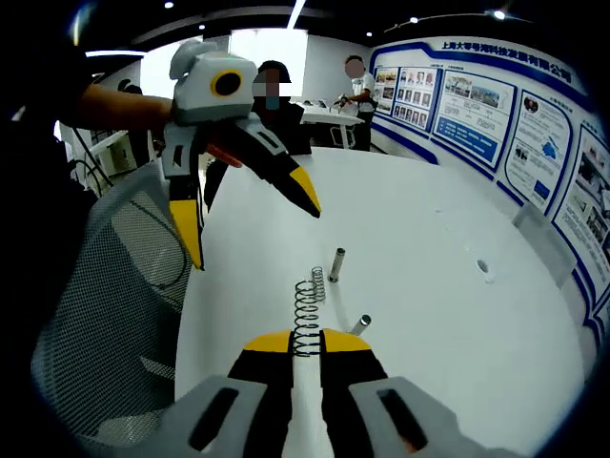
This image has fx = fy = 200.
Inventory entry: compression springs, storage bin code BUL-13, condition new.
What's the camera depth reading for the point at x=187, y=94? 4.3 inches
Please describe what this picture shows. A gripper with yellow tips holds a coiled spring over a white table bearing another spring and two metal pins, while a second gripper appears at the upper left and people and wall display panels are visible in the background.
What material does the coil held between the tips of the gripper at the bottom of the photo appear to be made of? The coil appears to be made of metal wire.
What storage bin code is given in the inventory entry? BUL-13
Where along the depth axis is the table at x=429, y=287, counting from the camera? 11.5 inches
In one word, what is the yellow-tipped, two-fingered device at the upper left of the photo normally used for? Gripping
